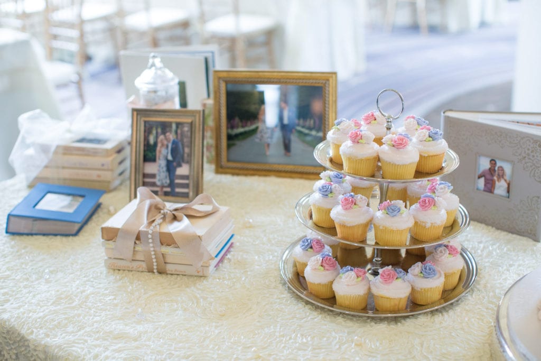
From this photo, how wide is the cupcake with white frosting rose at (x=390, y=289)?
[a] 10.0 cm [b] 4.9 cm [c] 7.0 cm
c
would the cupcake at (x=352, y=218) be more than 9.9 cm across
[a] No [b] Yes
a
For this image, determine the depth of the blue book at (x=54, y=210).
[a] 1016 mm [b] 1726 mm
b
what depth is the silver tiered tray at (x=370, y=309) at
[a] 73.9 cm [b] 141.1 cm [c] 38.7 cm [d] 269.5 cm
b
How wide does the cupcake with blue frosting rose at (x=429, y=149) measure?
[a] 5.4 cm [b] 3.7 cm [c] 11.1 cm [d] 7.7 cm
d
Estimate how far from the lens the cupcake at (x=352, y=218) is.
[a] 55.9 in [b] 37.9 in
a
